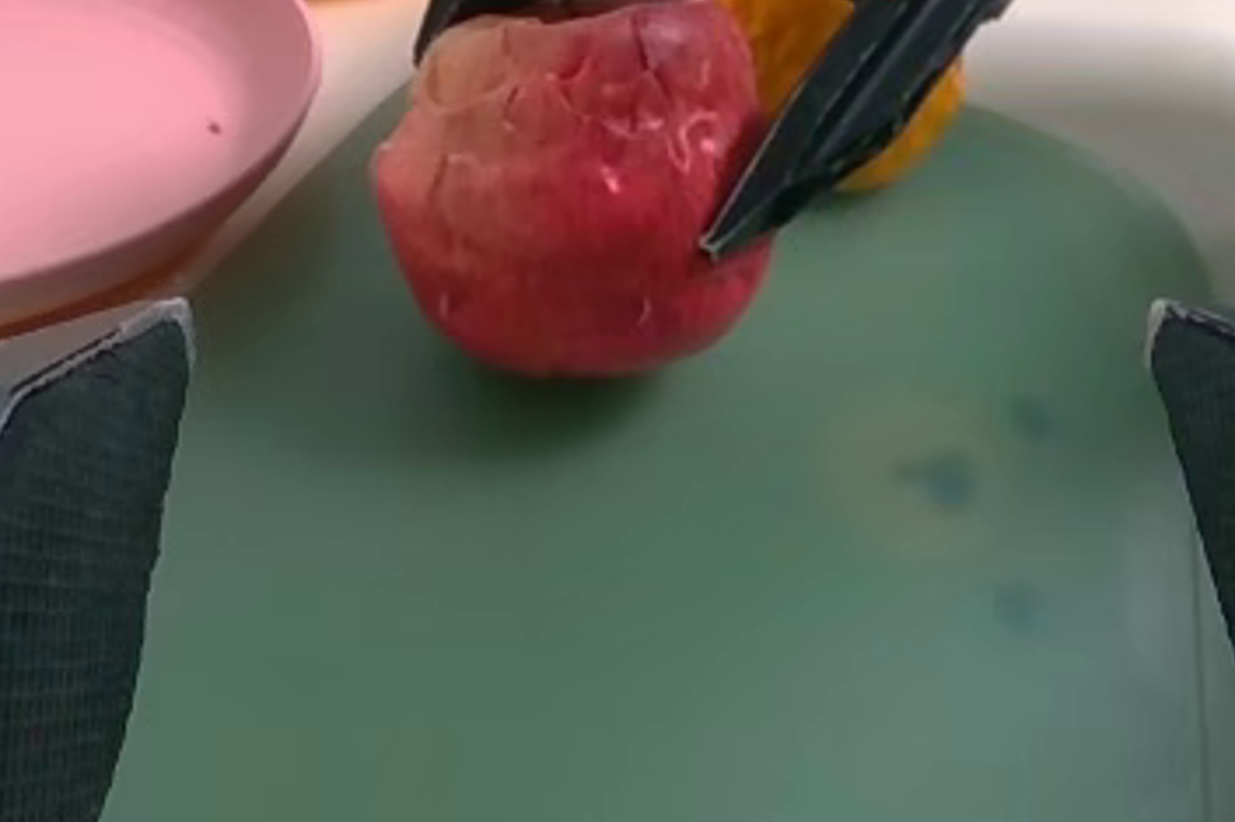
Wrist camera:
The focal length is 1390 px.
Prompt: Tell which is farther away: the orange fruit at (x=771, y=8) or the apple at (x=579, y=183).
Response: The orange fruit is further.

